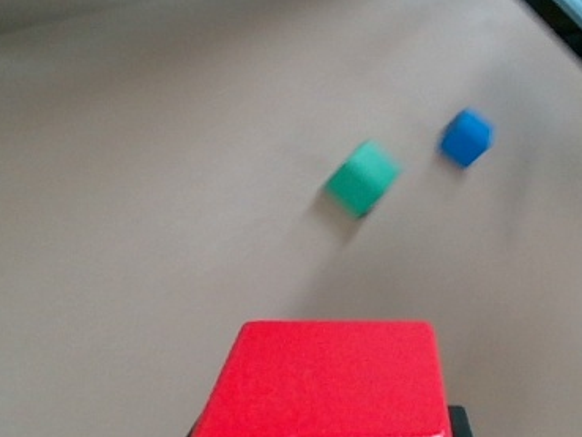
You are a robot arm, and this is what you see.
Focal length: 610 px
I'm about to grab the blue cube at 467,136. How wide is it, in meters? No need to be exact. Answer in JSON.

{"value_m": 0.07}

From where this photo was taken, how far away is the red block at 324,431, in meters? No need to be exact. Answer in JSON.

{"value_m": 0.11}

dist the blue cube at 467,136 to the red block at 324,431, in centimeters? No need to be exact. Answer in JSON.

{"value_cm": 71}

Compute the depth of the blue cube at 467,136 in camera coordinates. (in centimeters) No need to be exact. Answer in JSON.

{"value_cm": 80}

